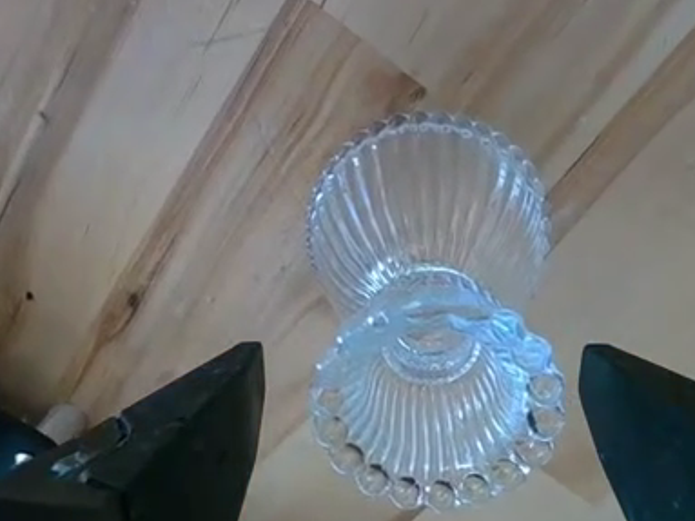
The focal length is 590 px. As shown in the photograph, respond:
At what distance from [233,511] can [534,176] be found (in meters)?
0.117

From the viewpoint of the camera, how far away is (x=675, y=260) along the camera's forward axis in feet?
0.547

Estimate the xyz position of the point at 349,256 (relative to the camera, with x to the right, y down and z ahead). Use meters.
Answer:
(0.001, -0.001, 0.156)

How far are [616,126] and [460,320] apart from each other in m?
0.090

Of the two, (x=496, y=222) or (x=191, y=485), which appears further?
(x=496, y=222)

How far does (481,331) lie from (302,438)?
123 mm

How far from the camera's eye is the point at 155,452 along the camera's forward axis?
0.217 feet

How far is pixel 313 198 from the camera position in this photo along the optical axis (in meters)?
0.170

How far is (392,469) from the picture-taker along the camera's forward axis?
9.6 centimetres

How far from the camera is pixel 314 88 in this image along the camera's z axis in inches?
6.36

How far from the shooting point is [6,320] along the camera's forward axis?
0.201 metres

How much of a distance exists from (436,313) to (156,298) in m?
0.118

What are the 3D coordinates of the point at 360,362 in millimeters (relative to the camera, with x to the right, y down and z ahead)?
(2, 17, 100)

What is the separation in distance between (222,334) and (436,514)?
10.1cm

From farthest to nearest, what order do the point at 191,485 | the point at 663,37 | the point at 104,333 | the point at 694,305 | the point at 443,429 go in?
the point at 104,333 > the point at 694,305 > the point at 663,37 > the point at 443,429 > the point at 191,485

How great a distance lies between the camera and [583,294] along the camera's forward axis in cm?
17.4

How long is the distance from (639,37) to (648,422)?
0.109 m

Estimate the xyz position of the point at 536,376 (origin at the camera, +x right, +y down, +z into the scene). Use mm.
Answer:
(29, 18, 89)

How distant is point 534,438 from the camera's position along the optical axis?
92mm

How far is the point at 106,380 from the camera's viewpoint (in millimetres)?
205

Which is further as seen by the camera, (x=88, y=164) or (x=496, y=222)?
(x=88, y=164)

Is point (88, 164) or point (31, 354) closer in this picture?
point (88, 164)

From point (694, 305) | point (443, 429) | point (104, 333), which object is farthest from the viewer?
point (104, 333)
